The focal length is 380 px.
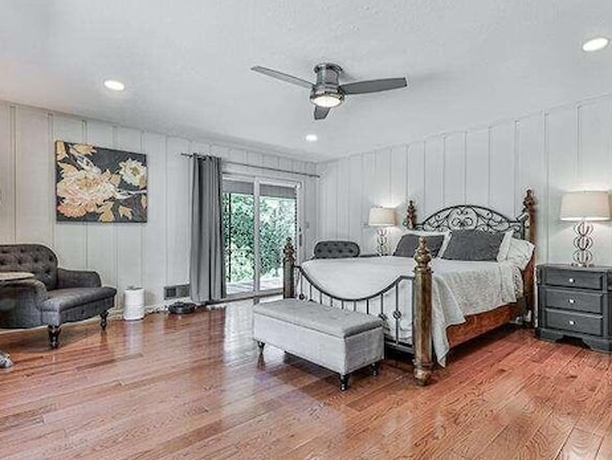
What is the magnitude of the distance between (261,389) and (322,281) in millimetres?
1314

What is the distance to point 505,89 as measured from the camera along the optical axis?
11.5 ft

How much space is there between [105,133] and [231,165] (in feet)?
6.05

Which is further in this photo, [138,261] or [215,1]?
[138,261]

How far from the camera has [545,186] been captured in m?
4.23

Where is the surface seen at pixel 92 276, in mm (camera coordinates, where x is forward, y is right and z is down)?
(4340, -2400, 512)

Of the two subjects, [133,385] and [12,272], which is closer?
[133,385]

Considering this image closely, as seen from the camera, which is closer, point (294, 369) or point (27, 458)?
point (27, 458)

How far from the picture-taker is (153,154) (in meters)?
5.27

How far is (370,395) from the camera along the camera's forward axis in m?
2.62

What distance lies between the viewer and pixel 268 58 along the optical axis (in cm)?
291

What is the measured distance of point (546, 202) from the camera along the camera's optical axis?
166 inches

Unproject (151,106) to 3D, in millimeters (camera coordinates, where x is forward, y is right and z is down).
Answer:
(4176, -1706, -1372)

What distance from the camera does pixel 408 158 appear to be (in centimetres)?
568

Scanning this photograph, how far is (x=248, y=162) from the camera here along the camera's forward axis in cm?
629

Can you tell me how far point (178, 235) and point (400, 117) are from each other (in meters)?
3.52

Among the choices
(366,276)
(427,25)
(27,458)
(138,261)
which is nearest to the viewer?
(27,458)

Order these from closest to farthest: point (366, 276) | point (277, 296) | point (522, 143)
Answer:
point (366, 276) → point (522, 143) → point (277, 296)

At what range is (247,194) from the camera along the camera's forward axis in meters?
6.44

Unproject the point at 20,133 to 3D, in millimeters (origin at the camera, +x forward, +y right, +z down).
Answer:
(4255, -3173, -1085)

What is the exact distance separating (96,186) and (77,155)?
0.41 m

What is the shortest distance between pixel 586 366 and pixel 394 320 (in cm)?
166

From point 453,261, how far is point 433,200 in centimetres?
138
